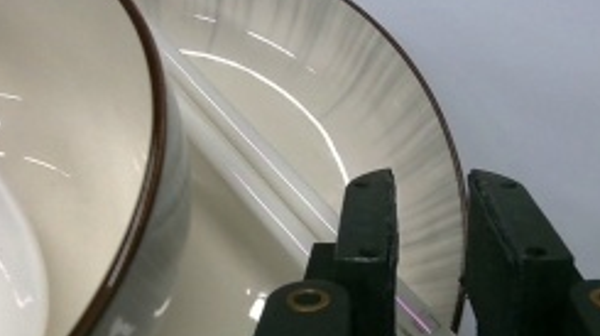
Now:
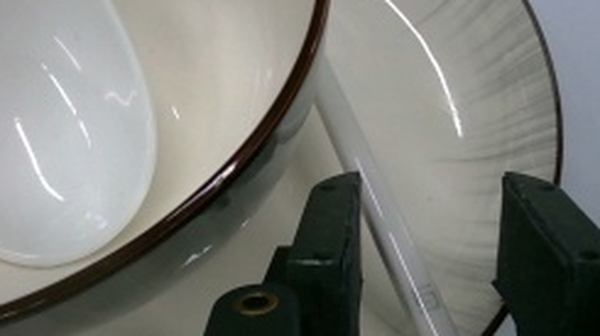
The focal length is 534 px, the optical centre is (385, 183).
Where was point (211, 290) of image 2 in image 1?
out of view
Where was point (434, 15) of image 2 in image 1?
[341, 109]
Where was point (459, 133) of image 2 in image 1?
hidden
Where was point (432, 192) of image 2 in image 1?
hidden
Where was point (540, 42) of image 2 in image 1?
[443, 128]
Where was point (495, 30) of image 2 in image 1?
[401, 118]
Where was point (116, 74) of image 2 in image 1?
out of view
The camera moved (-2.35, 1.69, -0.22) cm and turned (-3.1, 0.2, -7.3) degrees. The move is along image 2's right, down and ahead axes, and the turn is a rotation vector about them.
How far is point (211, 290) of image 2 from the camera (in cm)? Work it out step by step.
Same point in image 1: out of view, so can't triangulate
Estimated depth ≈ 12.9 cm
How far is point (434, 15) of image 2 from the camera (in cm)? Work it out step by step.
Same point in image 1: (341, 109)
Lens distortion: small
Without the rotation = (341, 109) rotated by (3.1, -0.2, 7.3) degrees = (350, 74)
Shift in x = 350 - 434 = -84 px
Pixels from centre = 350 - 385 = -35 px
Depth = (focal length * move right - pixels from centre * move ahead) / shift = (534 * (-2.35) - (-35) * (-0.22)) / (-84) = (-1254.9 - 7.7) / (-84) = -1262.6 / (-84) = 15.0 cm
